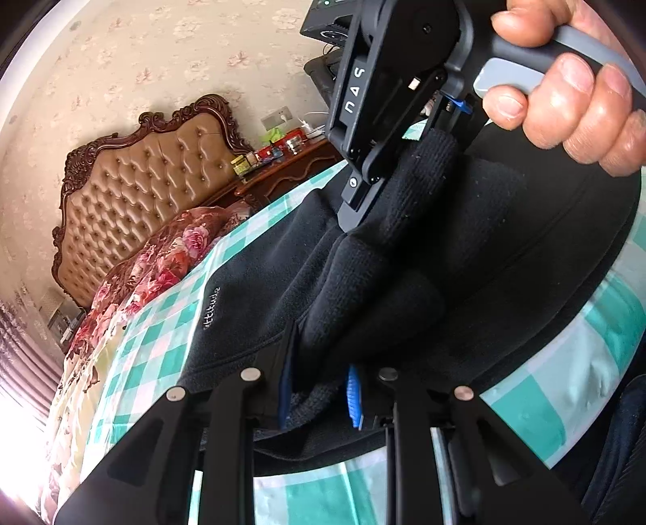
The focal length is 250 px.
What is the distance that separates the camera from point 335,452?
0.345 feet

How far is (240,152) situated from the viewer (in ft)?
4.175

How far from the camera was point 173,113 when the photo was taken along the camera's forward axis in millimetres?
1060

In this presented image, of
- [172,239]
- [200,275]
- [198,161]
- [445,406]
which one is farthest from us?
[198,161]

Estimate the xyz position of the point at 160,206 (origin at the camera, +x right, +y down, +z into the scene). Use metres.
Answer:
(-1.015, -0.372, 1.299)

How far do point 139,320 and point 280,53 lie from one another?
151.8cm

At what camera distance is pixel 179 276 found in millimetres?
778

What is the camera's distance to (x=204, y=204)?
1350 mm

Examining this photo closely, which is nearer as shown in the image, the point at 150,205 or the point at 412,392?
the point at 412,392

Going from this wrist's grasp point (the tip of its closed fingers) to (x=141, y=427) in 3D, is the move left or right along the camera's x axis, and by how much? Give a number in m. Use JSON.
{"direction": "left", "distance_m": 0.052}

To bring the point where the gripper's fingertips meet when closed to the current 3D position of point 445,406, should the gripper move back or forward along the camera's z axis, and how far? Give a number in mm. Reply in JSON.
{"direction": "back", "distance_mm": 67}

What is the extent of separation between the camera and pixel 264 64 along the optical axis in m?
1.087

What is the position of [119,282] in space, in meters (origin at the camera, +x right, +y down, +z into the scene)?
(-1.178, 0.096, 1.094)

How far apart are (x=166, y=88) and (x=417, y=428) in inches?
69.03

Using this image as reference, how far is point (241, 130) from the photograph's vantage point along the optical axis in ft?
4.181

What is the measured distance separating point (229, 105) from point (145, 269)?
102.9 centimetres

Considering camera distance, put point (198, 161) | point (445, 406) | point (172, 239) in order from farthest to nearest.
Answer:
point (198, 161)
point (172, 239)
point (445, 406)

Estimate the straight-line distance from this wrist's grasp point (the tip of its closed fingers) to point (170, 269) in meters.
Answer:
0.832

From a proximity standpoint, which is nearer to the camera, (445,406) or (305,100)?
(445,406)

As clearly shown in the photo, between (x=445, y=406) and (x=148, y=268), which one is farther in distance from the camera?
(x=148, y=268)

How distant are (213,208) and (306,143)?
552 millimetres

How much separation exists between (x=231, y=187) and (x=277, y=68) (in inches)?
31.04

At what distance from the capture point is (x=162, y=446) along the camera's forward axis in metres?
0.041

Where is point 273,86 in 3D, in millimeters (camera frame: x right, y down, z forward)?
(-288, -1055, 1177)

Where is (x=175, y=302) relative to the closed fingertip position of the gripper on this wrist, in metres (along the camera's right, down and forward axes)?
(-0.320, 0.045, 0.342)

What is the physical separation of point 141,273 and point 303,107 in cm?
129.7

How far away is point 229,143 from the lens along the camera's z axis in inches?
48.61
